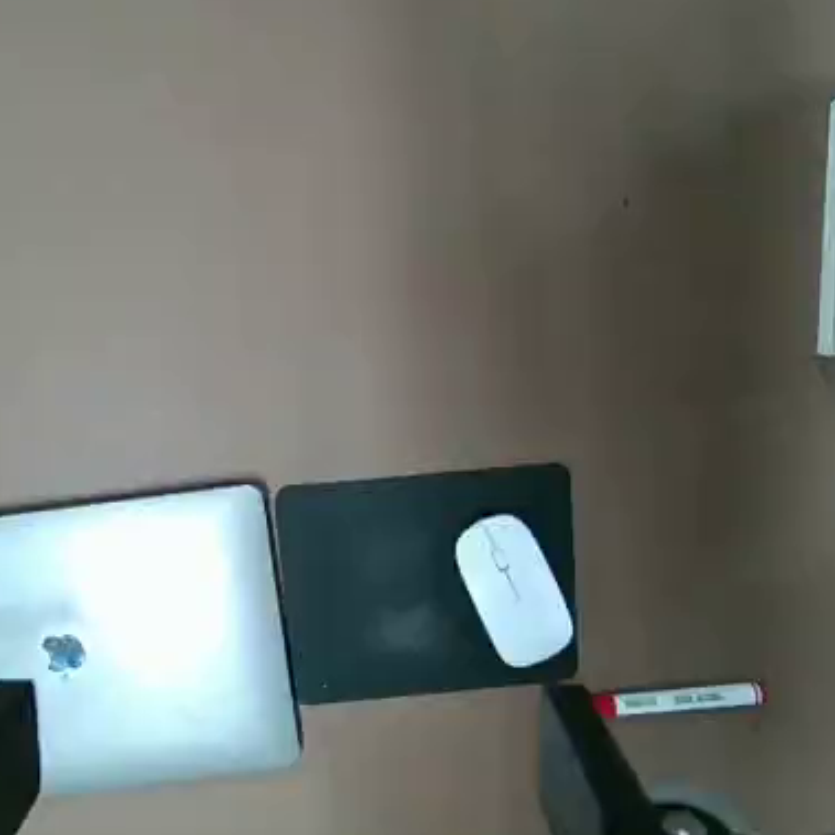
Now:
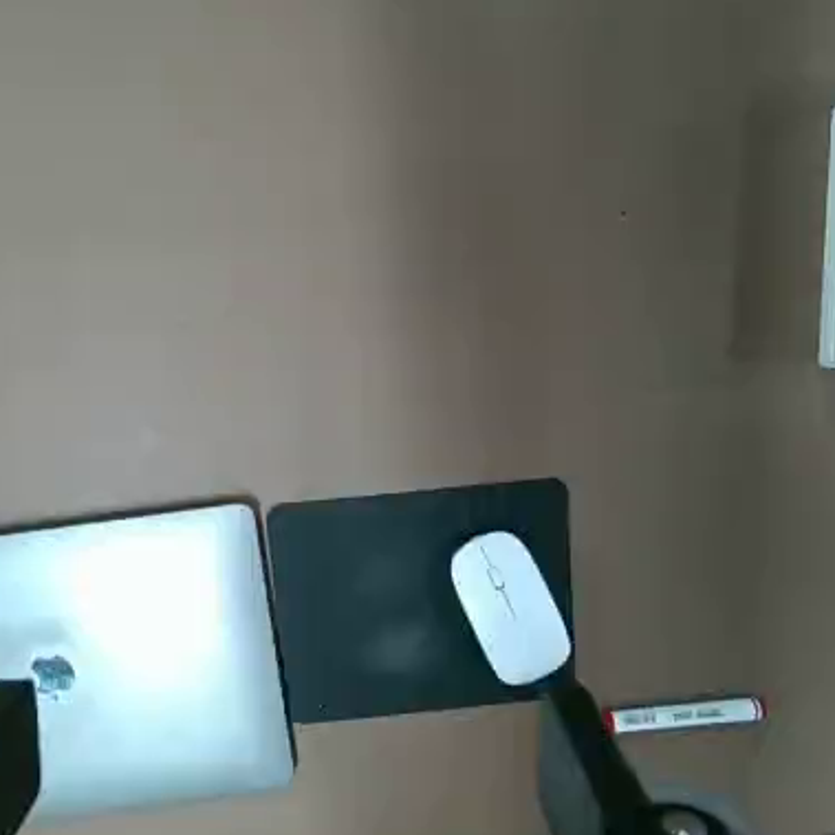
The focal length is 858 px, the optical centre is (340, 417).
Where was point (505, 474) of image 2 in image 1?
[509, 459]
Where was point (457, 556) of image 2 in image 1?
[461, 538]
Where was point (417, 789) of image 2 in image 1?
[421, 771]
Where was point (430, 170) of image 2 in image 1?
[437, 159]
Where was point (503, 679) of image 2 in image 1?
[506, 661]
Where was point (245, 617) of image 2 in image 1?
[253, 599]
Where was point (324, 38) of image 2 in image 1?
[334, 30]
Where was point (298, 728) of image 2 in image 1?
[304, 709]
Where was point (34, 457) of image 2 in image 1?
[46, 439]
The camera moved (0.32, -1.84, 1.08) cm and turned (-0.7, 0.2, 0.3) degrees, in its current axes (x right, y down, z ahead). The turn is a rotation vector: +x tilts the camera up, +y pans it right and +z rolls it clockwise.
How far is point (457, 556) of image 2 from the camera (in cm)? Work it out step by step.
Match in image 1: (461, 538)
Lens distortion: small
Without the rotation = (461, 538) rotated by (0.7, -0.2, -0.3) degrees = (458, 527)
Shift in y = 527 - 556 = -29 px
Pixels from centre = 527 - 417 = 110 px
Depth = (focal length * move down - pixels from centre * move ahead) / shift = (858 * (-1.84) - 110 * 1.08) / (-29) = (-1578.72 - 118.8) / (-29) = -1697.52 / (-29) = 58.5 cm
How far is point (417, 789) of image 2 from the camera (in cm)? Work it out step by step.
Match in image 1: (421, 771)
Lens distortion: small
Without the rotation = (421, 771) rotated by (0.7, -0.2, -0.3) degrees = (419, 758)
Shift in y = 758 - 789 = -31 px
Pixels from centre = 758 - 417 = 341 px
Depth = (focal length * move down - pixels from centre * move ahead) / shift = (858 * (-1.84) - 341 * 1.08) / (-31) = (-1578.72 - 368.28) / (-31) = -1947 / (-31) = 62.8 cm
